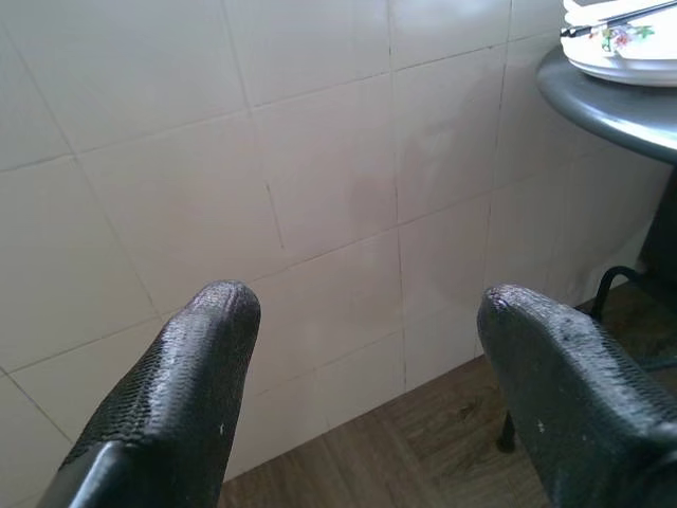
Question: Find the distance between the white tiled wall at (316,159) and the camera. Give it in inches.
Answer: ~22.7 inches

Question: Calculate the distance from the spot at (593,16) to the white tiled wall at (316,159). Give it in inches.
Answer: ~14.0 inches

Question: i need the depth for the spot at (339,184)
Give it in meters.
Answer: ~0.614 meters

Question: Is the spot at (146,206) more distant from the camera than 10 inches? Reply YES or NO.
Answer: YES

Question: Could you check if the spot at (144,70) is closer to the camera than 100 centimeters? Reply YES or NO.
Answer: YES

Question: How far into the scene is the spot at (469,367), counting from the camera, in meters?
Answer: ~1.014 meters

